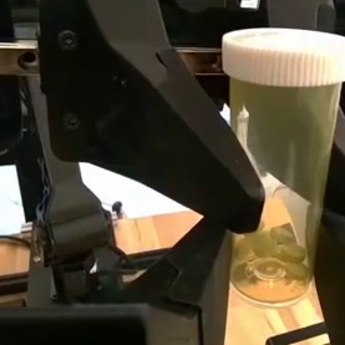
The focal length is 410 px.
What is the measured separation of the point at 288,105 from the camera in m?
0.078

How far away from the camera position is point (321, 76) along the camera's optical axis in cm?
7.4

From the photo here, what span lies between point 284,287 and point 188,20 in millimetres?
90

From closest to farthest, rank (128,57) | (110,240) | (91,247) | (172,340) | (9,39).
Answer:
(172,340) → (128,57) → (9,39) → (91,247) → (110,240)

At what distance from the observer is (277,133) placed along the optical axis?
8.2cm

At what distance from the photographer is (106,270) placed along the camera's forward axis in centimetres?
60.0

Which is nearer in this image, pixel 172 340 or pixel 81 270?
pixel 172 340

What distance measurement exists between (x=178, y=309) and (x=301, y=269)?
0.167 ft

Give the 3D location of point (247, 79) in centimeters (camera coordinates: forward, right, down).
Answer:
(7.9, 1.5, -1.9)

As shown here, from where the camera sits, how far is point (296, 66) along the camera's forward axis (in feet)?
0.236

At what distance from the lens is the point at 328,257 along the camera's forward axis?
0.084 meters

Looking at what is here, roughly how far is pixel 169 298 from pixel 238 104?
4.3 cm

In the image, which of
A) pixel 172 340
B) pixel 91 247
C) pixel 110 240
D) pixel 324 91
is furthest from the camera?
pixel 110 240

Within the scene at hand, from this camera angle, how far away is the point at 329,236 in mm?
84

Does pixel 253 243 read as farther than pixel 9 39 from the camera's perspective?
No

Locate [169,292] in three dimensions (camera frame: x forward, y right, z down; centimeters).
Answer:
(6.4, 0.0, 1.8)

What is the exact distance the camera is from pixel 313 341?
372 mm

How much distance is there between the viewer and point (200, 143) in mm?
89

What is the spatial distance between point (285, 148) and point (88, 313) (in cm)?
5.8

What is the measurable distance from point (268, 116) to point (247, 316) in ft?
1.800

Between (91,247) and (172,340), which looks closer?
(172,340)

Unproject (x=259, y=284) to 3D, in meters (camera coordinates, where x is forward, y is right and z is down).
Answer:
(0.102, 0.022, 0.029)

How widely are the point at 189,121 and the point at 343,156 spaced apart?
4.3 centimetres
